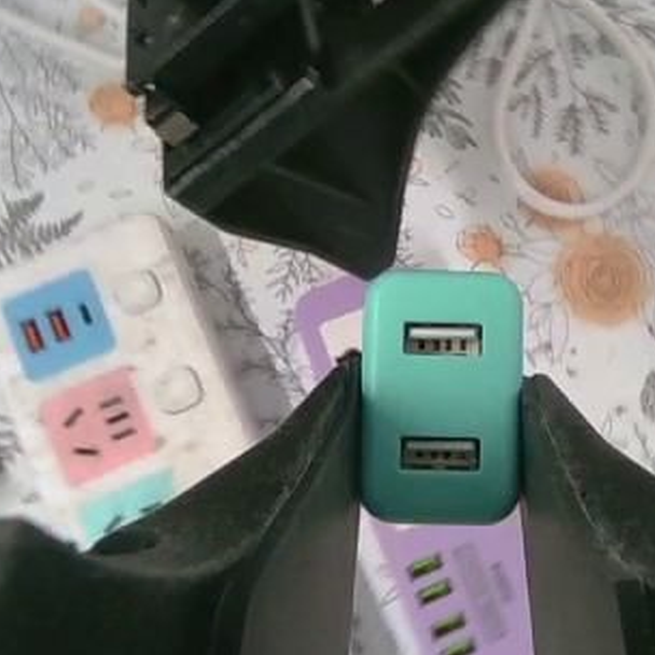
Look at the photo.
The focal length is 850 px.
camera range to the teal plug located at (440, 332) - 13.4 cm
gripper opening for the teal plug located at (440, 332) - 2.5 cm
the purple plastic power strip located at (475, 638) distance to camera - 30.1 cm
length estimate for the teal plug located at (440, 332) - 3.9 cm
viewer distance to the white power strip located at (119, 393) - 31.3 cm
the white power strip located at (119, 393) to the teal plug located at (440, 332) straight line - 21.9 cm
